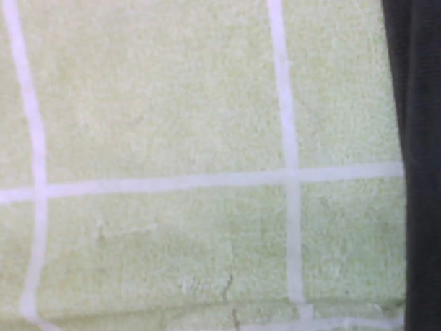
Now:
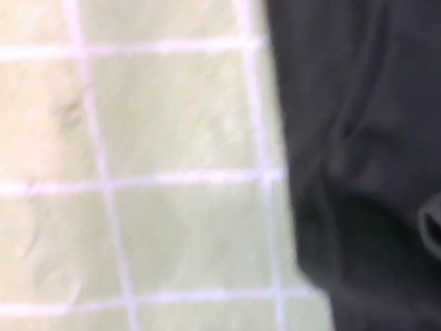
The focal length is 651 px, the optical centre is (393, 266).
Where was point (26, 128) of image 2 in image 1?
out of view
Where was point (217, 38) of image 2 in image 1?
out of view
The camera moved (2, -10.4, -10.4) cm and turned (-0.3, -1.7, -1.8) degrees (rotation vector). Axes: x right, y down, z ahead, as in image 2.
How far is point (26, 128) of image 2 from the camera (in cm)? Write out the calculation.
Same point in image 1: out of view, so can't triangulate
Estimated depth ≈ 19.5 cm
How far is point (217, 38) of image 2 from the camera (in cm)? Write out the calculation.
Same point in image 1: out of view, so can't triangulate
Estimated depth ≈ 18.9 cm
